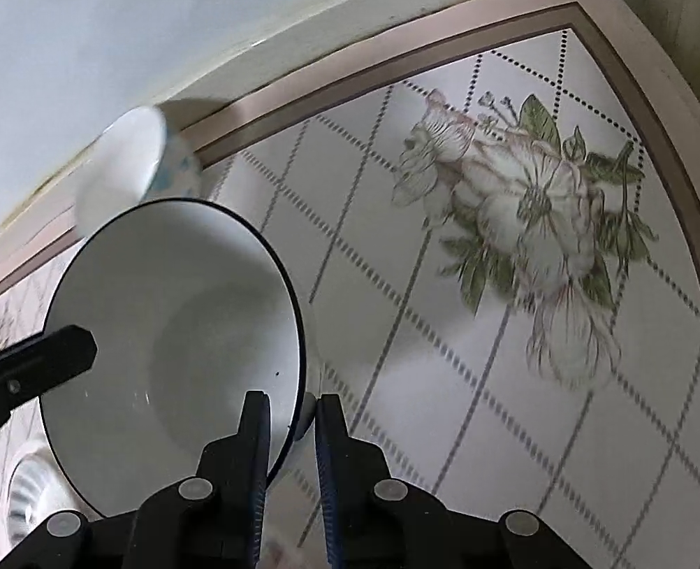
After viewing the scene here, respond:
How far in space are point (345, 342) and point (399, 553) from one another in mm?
181

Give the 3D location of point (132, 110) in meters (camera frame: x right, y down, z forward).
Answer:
(-0.169, -0.142, 0.293)

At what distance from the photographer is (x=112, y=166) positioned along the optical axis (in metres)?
0.316

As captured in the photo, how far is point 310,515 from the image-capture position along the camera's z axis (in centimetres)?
22.7

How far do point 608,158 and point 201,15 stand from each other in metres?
0.282

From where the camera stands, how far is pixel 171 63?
29.0 cm

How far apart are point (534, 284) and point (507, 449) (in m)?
0.085

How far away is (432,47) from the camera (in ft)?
0.880

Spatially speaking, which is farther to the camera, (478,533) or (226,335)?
(226,335)

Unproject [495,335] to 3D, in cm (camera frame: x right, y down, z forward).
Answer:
(7.6, 2.5, 21.4)

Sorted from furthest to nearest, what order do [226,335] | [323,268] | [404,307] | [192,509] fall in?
[323,268] → [404,307] → [226,335] → [192,509]

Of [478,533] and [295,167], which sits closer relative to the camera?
[478,533]

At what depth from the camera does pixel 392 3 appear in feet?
0.870

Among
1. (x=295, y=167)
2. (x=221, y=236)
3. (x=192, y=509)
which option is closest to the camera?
(x=192, y=509)

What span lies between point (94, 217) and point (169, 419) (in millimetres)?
214

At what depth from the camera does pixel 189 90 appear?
0.311 m

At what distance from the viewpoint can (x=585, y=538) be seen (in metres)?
0.167

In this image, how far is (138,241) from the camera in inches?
5.82

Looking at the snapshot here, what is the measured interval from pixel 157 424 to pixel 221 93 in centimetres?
27.1

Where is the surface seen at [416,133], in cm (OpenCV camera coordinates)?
(4.4, -9.4, 25.9)

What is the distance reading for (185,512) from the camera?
67mm

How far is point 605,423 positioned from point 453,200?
14.7cm

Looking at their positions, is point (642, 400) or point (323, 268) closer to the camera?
point (642, 400)
